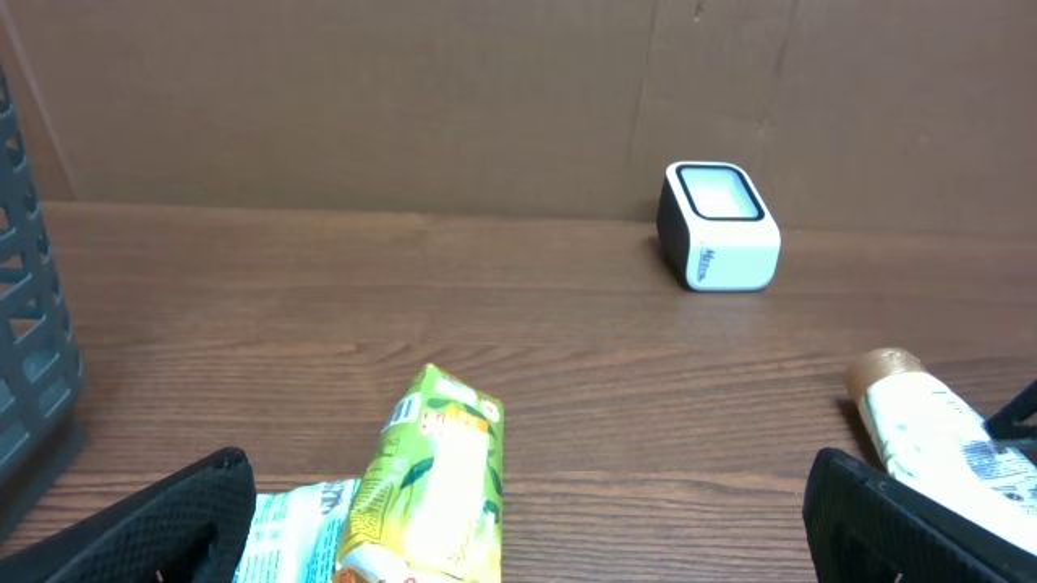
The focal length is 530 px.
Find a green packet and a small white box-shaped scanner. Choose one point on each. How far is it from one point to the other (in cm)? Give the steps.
Green packet: pixel (423, 533), depth ≈ 22.2 cm
Small white box-shaped scanner: pixel (715, 221), depth ≈ 48.3 cm
Difference in the image plane ≈ 27.7 cm
Depth difference = 48.3 - 22.2 = 26.1 cm
Distance = sqrt(difference in the image plane^2 + depth difference^2) = sqrt(27.7^2 + 26.1^2) = 38.1 cm
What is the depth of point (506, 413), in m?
0.344
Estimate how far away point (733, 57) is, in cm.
55.1
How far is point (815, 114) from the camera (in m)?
0.583
